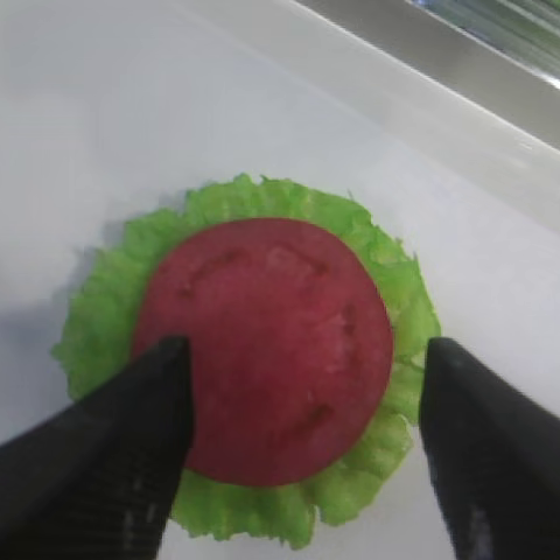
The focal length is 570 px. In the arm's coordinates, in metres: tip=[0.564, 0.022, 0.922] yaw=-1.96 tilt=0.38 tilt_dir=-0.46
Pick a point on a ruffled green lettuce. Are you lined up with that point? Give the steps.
Ruffled green lettuce: pixel (212, 508)
Where the gripper would land: (304, 352)
Offset right in the image ≈ -0.028 m
Offset up in the image ≈ -0.054 m
Image right, in the arm's axes = (cos(yaw), sin(yaw)) = (cos(-1.96), sin(-1.96)) = (-0.379, -0.925)
Image up, in the arm's axes = (-sin(yaw), cos(yaw)) = (0.925, -0.379)
Move = offset right × image right + offset up × image up = -0.028 × (-0.379, -0.925) + (-0.054) × (0.925, -0.379) = (-0.039, 0.046) m
New position = tip + move = (0.564, 0.022) + (-0.039, 0.046) = (0.525, 0.068) m
Distance to move = √((-0.039)² + 0.046²) = 0.060 m
Lined up (within 0.02 m)? 0.060 ≥ 0.02, so no
